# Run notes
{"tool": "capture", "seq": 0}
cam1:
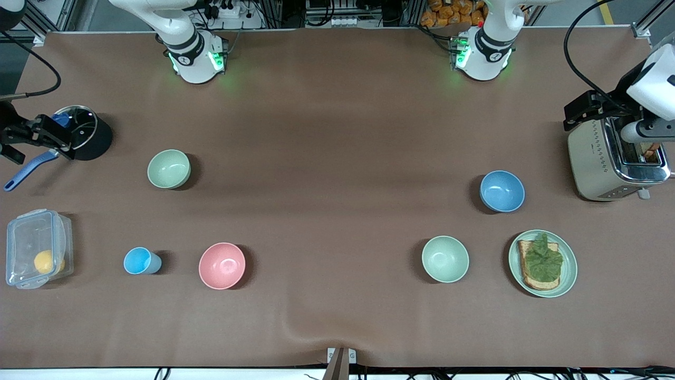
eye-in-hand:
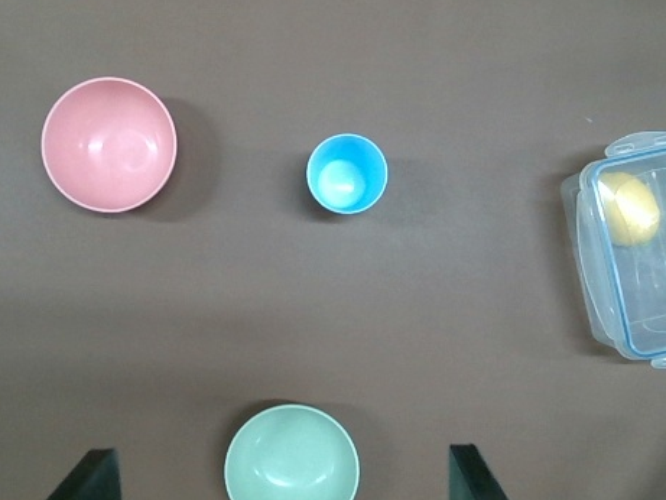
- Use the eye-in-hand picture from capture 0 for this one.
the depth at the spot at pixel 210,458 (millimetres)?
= 607
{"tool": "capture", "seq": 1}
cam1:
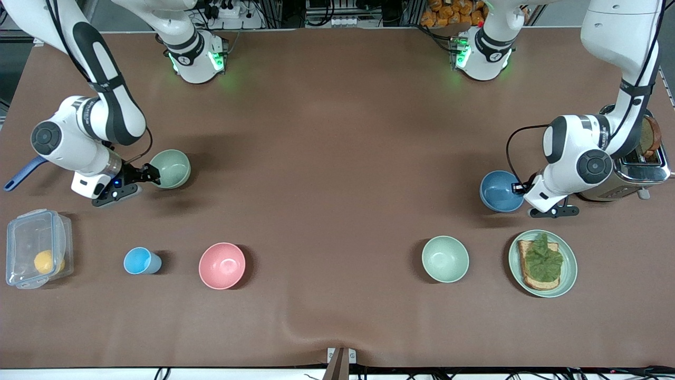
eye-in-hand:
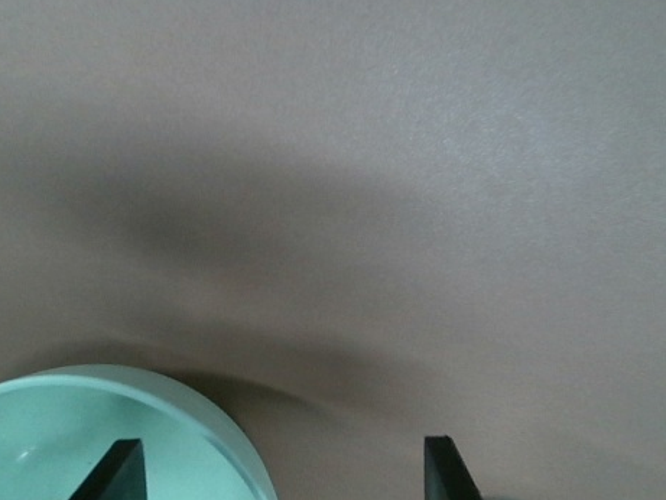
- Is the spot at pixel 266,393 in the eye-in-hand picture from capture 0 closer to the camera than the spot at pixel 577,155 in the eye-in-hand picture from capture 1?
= no
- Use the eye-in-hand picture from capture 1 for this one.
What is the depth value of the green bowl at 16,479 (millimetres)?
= 210
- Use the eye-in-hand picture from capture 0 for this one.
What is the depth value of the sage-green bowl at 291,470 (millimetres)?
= 601
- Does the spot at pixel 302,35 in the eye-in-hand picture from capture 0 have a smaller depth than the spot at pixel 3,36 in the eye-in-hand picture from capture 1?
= no
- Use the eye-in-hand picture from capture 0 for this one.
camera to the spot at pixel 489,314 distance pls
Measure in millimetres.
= 619
